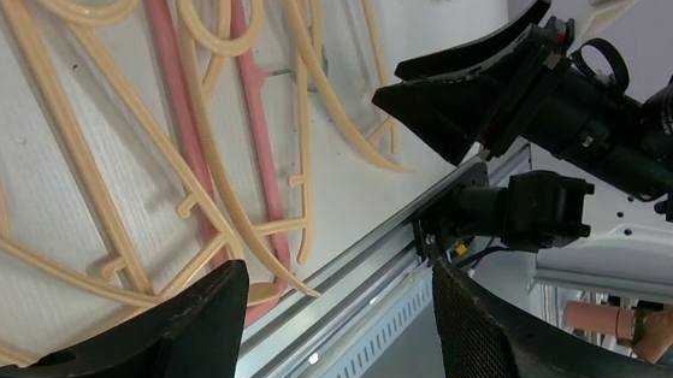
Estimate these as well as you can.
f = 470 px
Along where the gripper points, the separation between its tips and the thin pink bar at (x=159, y=6) is 0.19 metres.
The side offset from the fingertips to the thin pink bar at (x=159, y=6) works out to 0.10 metres to the left.
